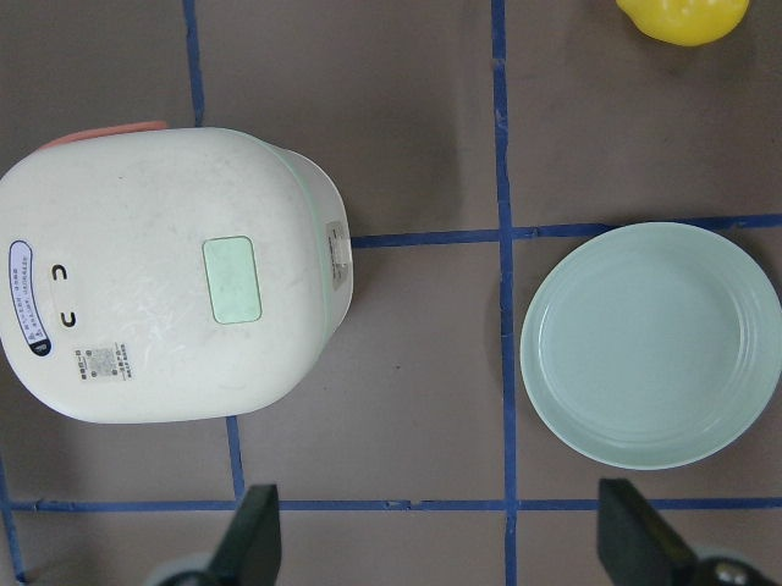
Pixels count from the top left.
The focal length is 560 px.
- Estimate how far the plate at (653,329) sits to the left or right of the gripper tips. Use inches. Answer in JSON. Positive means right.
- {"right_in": 7.7}
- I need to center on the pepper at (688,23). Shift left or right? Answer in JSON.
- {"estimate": "right"}
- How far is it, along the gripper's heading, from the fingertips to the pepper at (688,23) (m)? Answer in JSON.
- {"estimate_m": 0.247}
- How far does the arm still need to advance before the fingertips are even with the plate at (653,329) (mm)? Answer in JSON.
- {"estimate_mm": 297}
